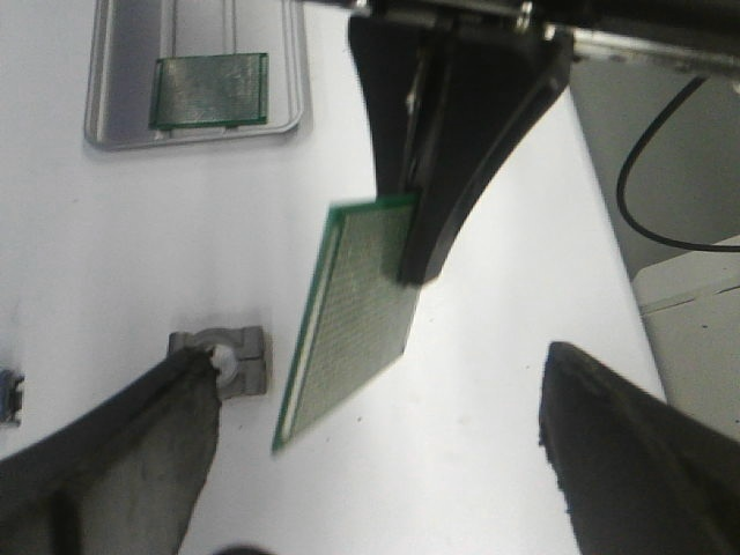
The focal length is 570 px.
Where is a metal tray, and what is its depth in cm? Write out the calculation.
Pixel: (137, 31)
Edge pixels: (90, 74), (303, 74)
Apparent size = 303 - 90 = 213 px
Real size ≈ 14.8 cm
Depth = focal length * real size / apparent size = 570 * 14.8 / 213 = 39.6 cm
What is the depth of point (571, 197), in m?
0.355
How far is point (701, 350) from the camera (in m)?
0.684
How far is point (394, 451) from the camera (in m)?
0.304
